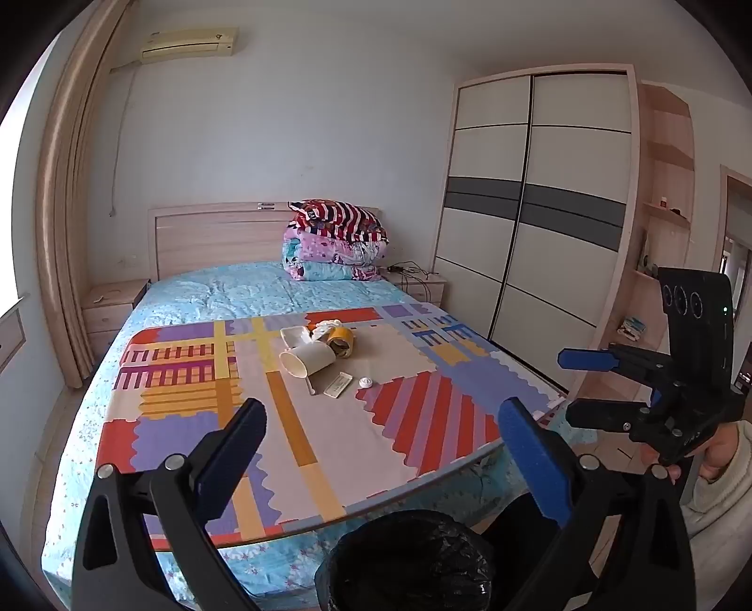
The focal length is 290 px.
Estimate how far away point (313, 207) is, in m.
1.64
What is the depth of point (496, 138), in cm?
187.2
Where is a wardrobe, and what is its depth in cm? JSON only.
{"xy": [541, 198], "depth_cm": 167.2}
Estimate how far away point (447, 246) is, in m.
2.54
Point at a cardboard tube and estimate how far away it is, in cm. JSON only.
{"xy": [301, 361], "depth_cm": 41.8}
